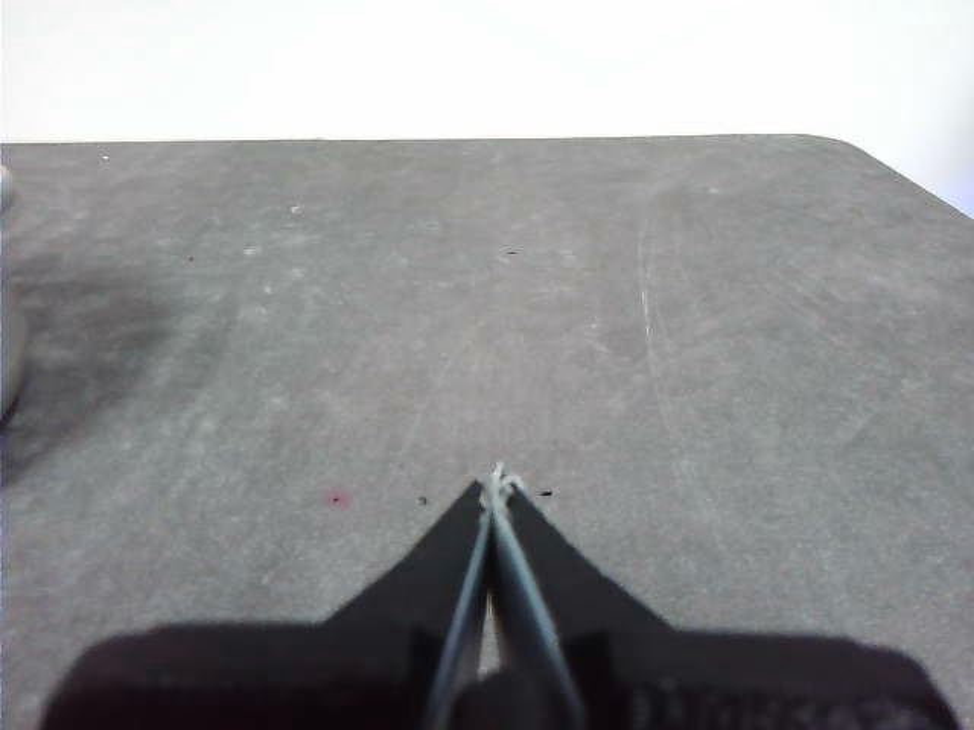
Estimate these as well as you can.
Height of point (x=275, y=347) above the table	0.0 in
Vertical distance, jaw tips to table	4.6 in
